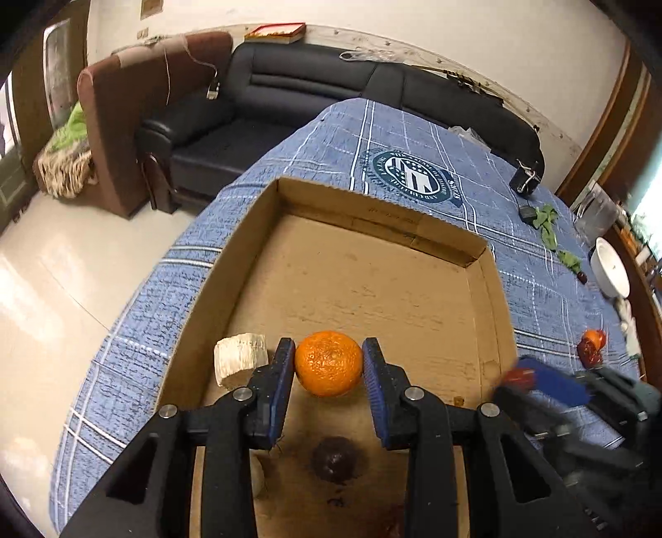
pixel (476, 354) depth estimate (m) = 0.18
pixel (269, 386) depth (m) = 0.08
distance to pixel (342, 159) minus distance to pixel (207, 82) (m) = -0.70
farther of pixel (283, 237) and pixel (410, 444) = pixel (283, 237)
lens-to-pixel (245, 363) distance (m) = 0.11
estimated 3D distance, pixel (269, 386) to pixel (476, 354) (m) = 0.17
